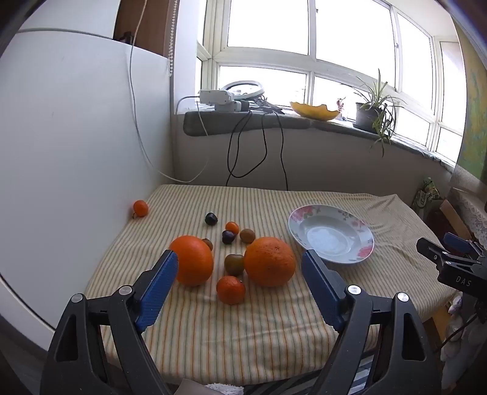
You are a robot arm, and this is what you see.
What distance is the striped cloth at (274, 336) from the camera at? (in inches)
7.1
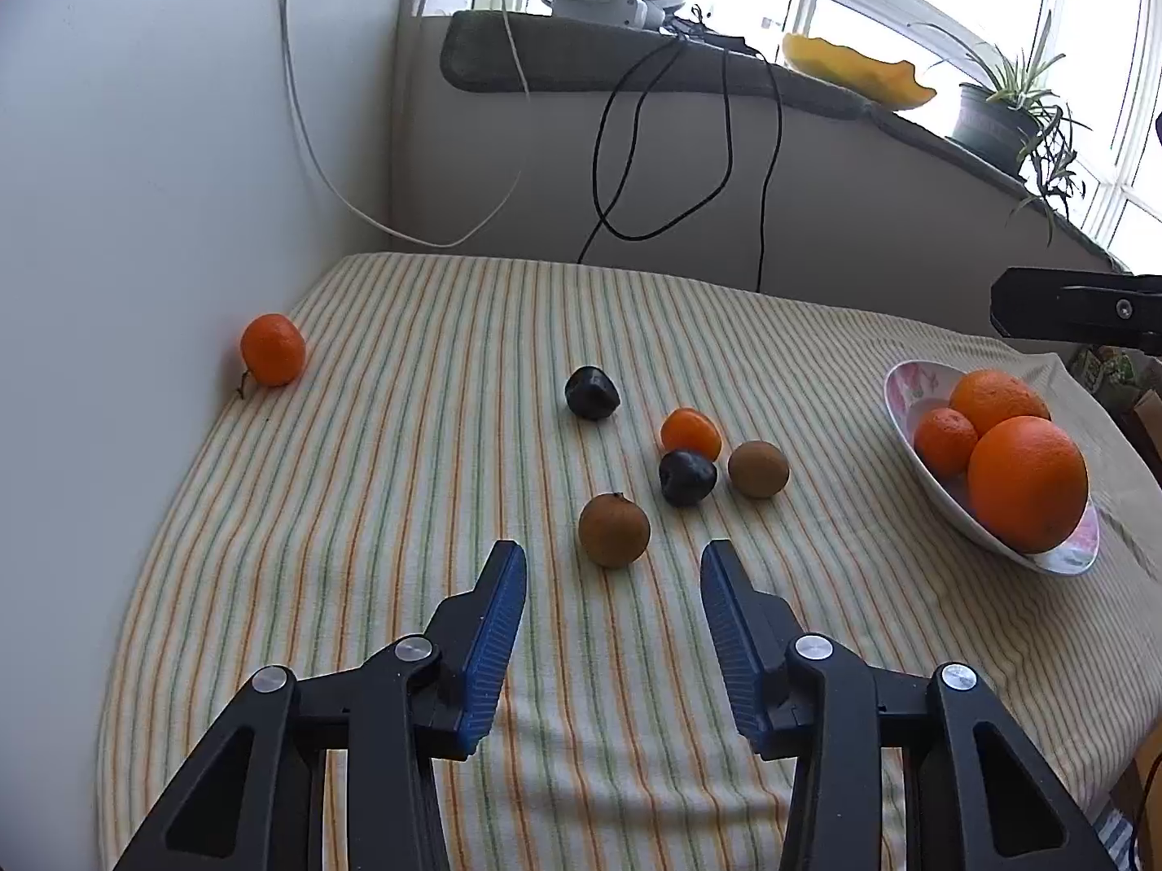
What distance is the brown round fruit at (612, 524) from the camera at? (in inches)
6.7
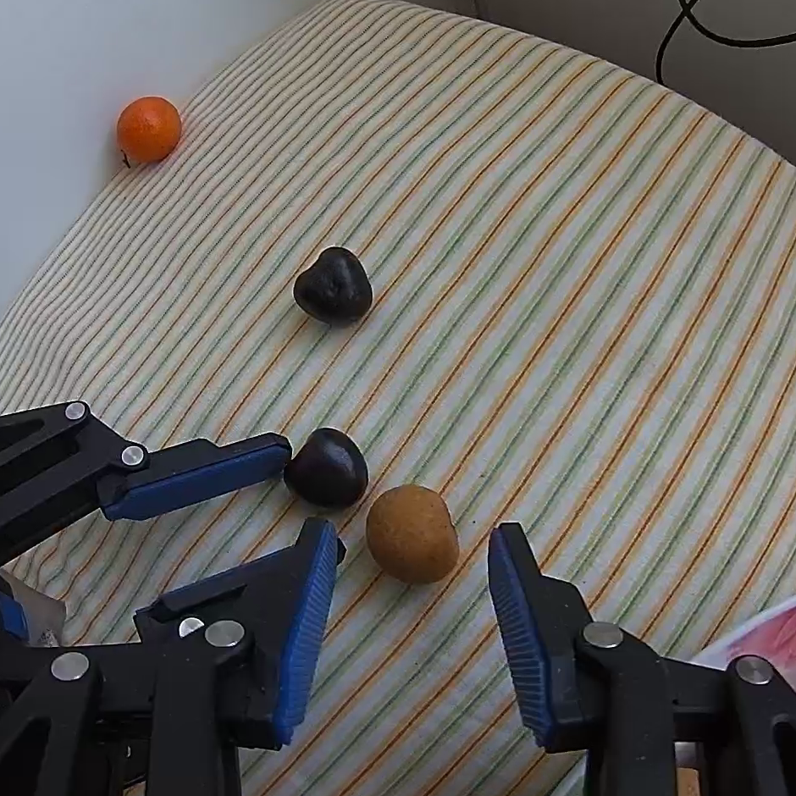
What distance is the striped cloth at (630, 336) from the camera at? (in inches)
5.8
